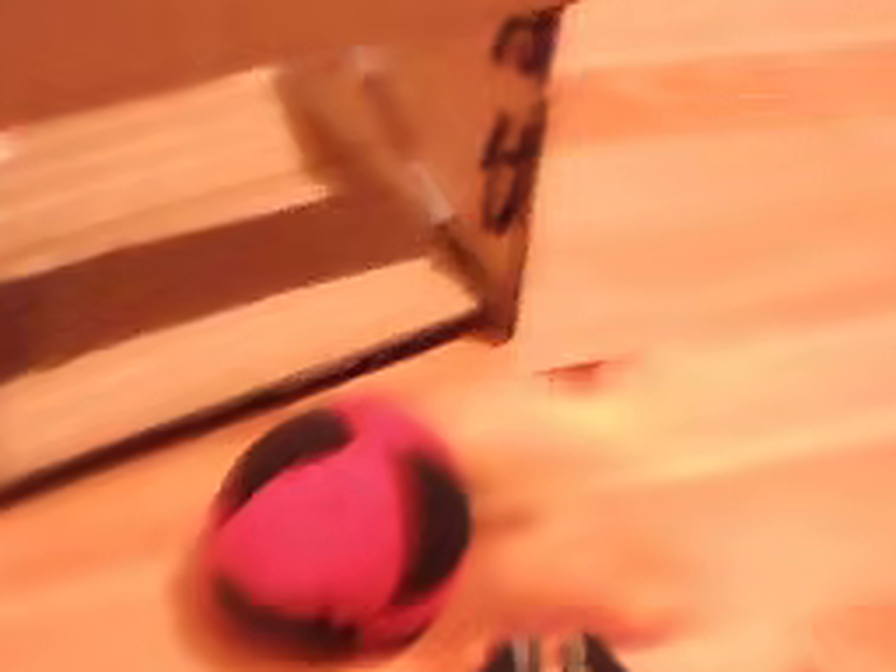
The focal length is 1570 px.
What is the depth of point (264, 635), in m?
0.340
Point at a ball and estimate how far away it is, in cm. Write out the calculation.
Position in the image: (341, 516)
Edges: (290, 646), (390, 407)
Size in pixels = √((390 - 290)² + (646 - 407)²) = 259 px
Actual size ≈ 5.4 cm
Depth = focal length · actual size / size in pixels = 1570 · 5.4 / 259 = 32.7 cm
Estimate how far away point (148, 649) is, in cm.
33.4
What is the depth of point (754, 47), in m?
0.557
